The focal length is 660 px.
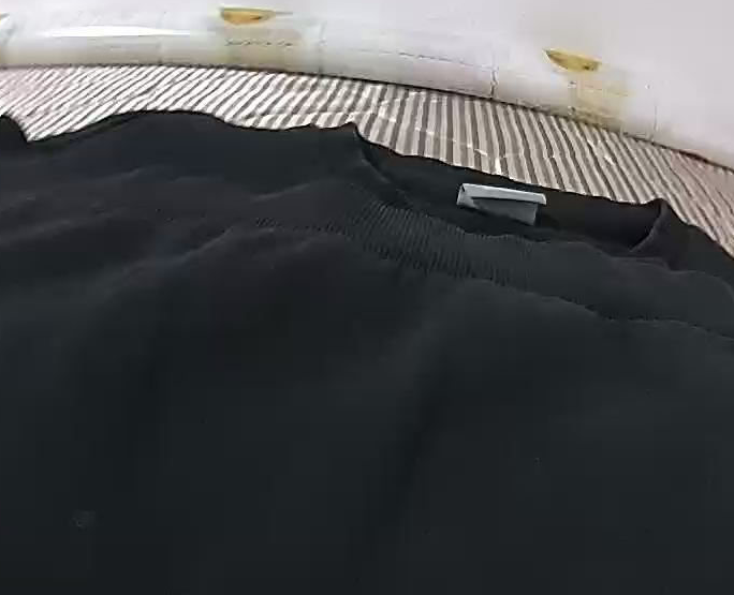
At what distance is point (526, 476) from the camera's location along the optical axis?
13.5 centimetres

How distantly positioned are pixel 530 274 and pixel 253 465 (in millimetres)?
128

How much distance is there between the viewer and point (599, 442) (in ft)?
0.477

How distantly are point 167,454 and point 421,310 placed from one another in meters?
0.075

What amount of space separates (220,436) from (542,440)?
7.2cm

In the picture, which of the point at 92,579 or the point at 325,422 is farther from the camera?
the point at 325,422

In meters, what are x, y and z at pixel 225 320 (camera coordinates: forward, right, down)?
(0.155, -0.033, 0.005)

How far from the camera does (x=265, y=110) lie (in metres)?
0.397

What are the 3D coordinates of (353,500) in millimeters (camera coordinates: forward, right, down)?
(124, -2, 39)

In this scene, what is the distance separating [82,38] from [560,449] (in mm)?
496

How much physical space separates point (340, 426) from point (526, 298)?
0.074 meters

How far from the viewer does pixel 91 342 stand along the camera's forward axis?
143 millimetres

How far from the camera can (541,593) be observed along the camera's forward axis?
0.114 metres

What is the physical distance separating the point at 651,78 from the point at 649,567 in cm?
48.6

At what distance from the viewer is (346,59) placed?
47.2cm

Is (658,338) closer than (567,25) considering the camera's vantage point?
Yes

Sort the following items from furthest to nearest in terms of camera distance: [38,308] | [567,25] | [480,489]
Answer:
[567,25] → [38,308] → [480,489]

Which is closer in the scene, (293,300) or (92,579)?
(92,579)

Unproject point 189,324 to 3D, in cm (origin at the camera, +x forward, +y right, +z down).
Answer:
(15.2, -4.2, 0.6)

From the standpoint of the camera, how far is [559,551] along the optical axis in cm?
12.2

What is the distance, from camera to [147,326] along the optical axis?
14.8cm

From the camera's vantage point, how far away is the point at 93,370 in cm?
13.7

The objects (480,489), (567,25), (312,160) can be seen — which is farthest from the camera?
(567,25)
